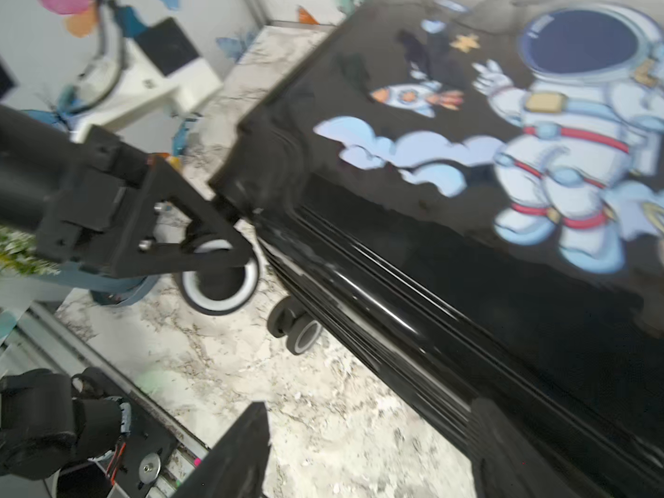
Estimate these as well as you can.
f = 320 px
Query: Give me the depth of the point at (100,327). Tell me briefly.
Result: 536 mm or so.
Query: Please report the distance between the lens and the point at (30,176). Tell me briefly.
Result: Somewhere near 163 mm.
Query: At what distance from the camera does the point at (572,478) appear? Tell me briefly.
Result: Estimated at 110 mm.
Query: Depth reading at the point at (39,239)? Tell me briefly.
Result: Maybe 160 mm.
